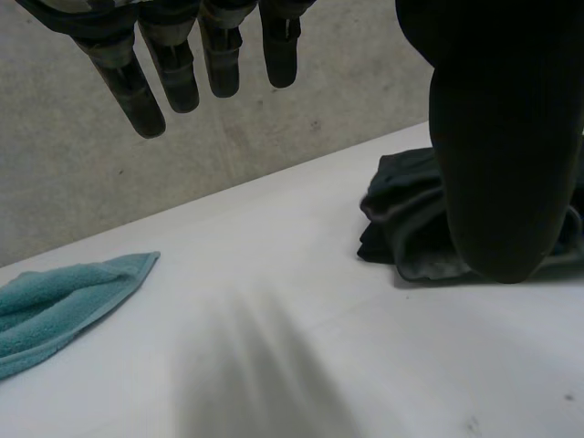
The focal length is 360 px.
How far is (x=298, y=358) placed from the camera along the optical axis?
248mm

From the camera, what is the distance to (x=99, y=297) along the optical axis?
361 millimetres

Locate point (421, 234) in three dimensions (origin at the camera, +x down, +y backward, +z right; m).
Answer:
(0.010, -0.278, 0.099)

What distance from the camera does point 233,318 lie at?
0.311 metres

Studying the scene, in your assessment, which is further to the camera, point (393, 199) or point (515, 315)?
point (393, 199)

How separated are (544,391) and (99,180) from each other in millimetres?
729

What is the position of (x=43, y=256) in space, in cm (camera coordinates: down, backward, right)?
(6.4, -65.6, -46.1)

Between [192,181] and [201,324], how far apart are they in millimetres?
487

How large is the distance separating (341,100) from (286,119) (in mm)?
142

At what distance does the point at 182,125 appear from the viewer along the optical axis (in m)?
0.713

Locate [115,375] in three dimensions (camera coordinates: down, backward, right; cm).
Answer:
(12.0, -27.8, -13.9)

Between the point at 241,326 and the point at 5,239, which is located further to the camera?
the point at 5,239

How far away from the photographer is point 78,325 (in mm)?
340

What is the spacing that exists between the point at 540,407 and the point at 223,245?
0.368 m

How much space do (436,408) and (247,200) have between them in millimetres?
500

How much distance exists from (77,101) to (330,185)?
1.571ft

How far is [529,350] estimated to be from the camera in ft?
0.679

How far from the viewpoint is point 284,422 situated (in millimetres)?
204

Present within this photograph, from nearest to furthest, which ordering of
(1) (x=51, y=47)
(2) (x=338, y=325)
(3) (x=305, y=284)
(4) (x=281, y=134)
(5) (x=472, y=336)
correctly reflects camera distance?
(5) (x=472, y=336)
(2) (x=338, y=325)
(3) (x=305, y=284)
(1) (x=51, y=47)
(4) (x=281, y=134)

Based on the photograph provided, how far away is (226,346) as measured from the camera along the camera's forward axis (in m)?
0.278

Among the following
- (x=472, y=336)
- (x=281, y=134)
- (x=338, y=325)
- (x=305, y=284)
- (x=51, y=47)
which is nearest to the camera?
(x=472, y=336)

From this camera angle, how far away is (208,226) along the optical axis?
56.0cm

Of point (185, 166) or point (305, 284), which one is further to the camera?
point (185, 166)
